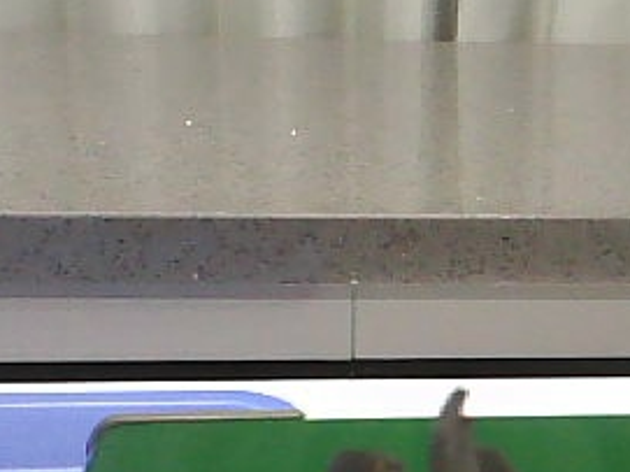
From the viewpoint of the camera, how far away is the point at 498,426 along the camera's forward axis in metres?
0.431

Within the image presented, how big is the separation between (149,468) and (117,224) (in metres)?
0.215

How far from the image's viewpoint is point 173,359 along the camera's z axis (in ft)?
2.083

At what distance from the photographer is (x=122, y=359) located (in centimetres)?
63.6

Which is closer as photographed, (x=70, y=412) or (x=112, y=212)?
(x=70, y=412)

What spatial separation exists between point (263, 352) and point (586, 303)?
0.585 feet

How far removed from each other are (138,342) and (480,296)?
7.35 inches

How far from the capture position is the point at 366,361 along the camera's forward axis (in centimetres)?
63.0

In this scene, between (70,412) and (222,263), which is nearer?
(70,412)

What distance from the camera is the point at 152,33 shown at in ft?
3.660

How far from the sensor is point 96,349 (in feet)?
2.082

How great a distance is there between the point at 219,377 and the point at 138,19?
0.559 meters

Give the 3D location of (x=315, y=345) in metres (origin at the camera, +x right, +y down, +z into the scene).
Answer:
(0.000, 0.060, 0.629)

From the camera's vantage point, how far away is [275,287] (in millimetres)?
614

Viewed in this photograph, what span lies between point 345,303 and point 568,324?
12.2cm

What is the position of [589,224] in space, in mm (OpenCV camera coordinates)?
(143, -6, 588)

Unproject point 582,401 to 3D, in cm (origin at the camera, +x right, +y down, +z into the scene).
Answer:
(14.0, 8.7, 59.0)

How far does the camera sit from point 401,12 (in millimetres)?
1088

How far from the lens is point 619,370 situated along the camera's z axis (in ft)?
2.038

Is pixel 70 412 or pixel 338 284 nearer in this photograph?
pixel 70 412

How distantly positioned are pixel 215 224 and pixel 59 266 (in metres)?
0.085
